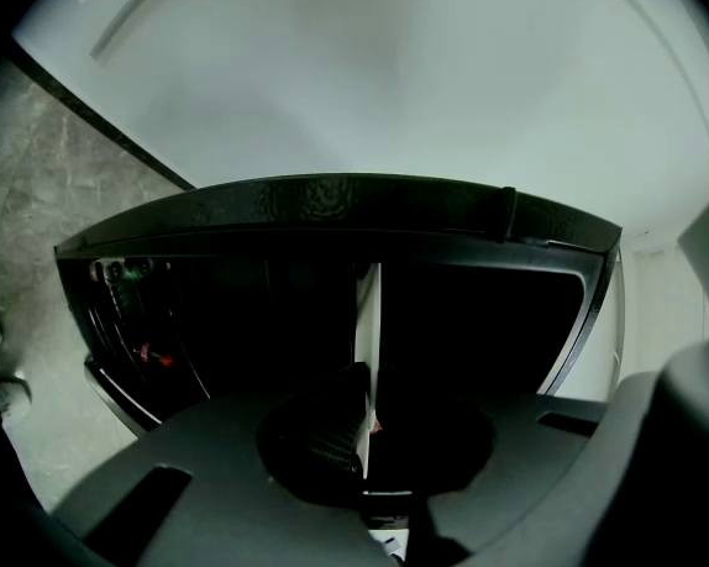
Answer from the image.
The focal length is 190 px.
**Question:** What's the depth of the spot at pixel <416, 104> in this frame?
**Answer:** 30.7 centimeters

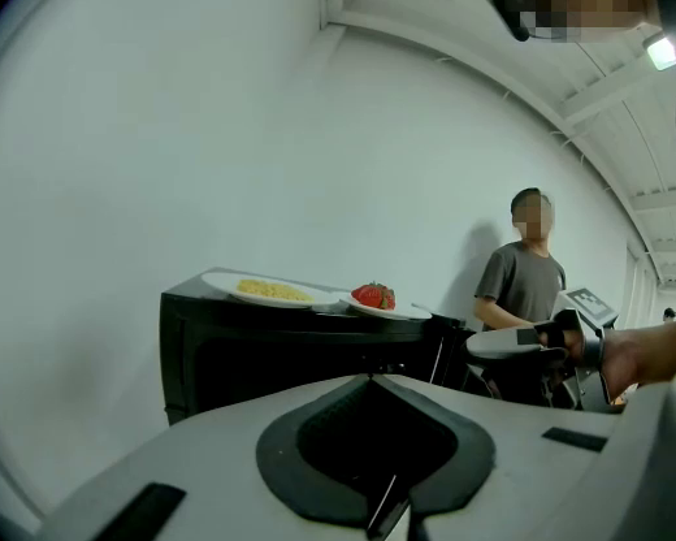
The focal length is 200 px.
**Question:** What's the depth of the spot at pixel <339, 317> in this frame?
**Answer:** 21.1 centimeters

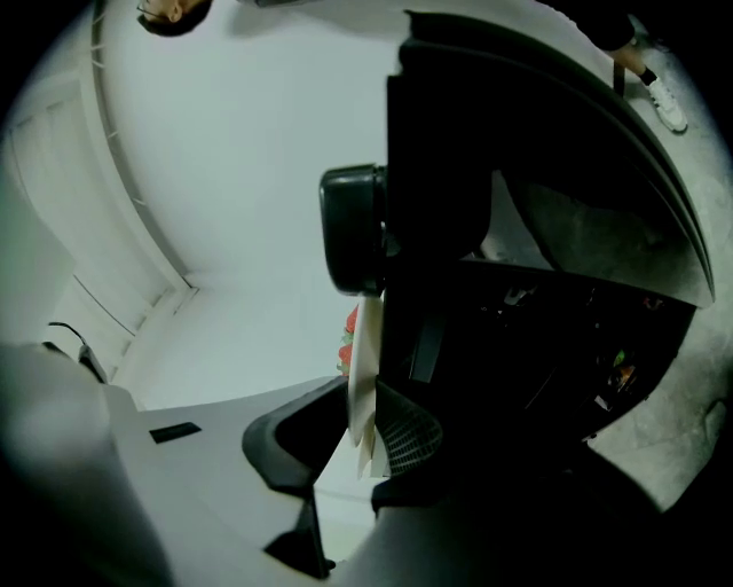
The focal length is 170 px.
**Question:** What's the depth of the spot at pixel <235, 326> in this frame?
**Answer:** 92.9 centimeters

